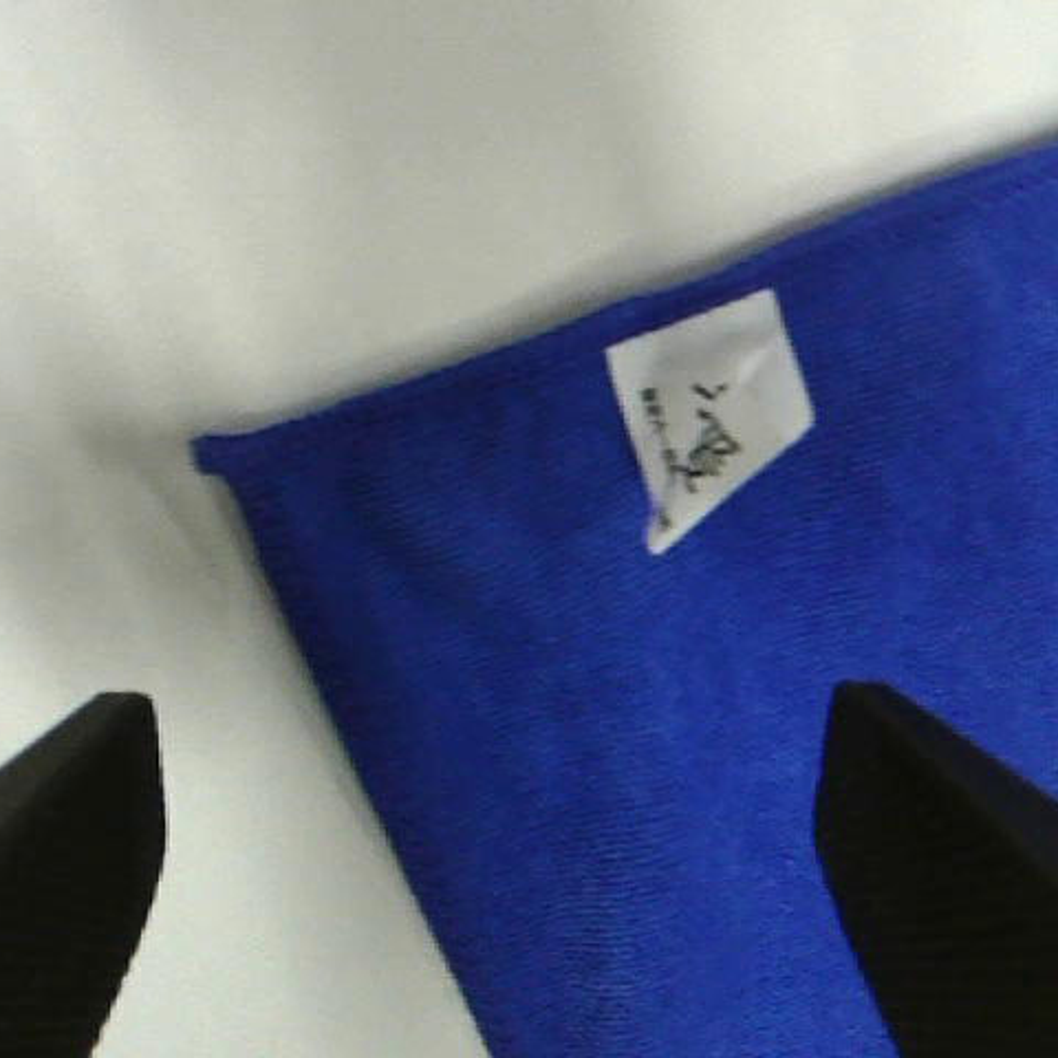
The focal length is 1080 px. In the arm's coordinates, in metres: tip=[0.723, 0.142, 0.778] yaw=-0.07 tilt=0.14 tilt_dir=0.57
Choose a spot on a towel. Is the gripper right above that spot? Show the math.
Towel: at (578, 715)
Going straight down, the gripper lands at: (450, 601)
Error right in the image ≈ 0.020 m
Error up in the image ≈ -0.020 m
Image right, in the arm's axes = (cos(yaw), sin(yaw)) = (cos(-0.07), sin(-0.07)) = (0.998, -0.070)
Image up, in the arm's axes = (-sin(yaw), cos(yaw)) = (0.070, 0.998)
Move = error right × image right + error up × image up = 0.020 × (0.998, -0.070) + (-0.020) × (0.070, 0.998) = (0.019, -0.021) m
Target = tip + move = (0.723, 0.142) + (0.019, -0.021) = (0.742, 0.121) m
Length of the move = √(0.019² + (-0.021)²) = 0.028 m
Lined up (within 0.02 m)? 0.028 ≥ 0.02, so no
